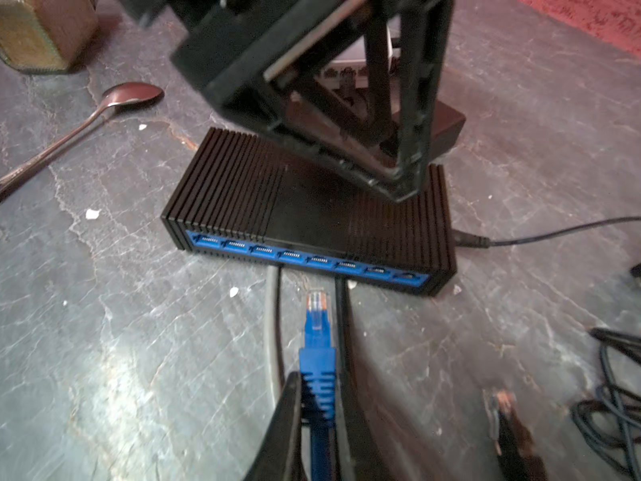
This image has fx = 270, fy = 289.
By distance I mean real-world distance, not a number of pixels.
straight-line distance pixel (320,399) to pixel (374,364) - 5.0 centimeters
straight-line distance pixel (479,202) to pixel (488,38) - 27.5 centimeters
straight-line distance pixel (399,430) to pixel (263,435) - 5.8 centimeters
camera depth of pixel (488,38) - 33.5 centimeters
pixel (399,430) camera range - 11.8 centimeters
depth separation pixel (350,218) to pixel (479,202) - 5.4 centimeters
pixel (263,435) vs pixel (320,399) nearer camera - Pixel (320,399)
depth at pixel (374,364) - 13.0 centimeters
